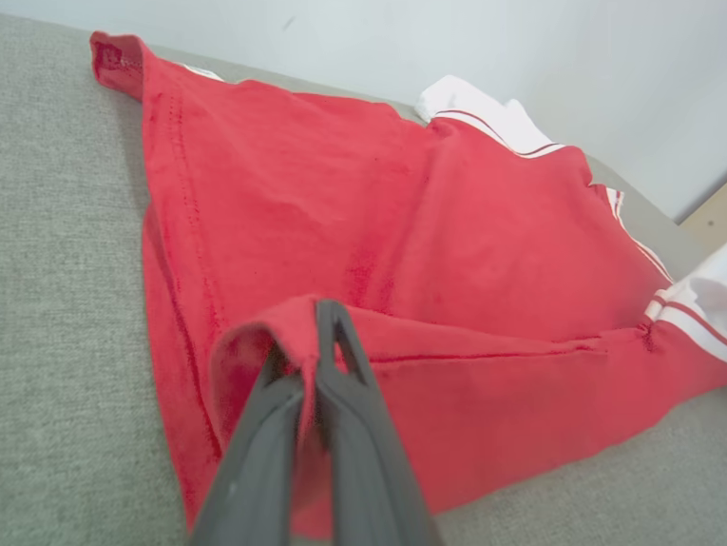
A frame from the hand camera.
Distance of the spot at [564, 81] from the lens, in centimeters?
~77.4 cm
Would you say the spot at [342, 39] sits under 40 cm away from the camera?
no
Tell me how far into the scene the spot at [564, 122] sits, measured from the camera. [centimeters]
~84.0 cm
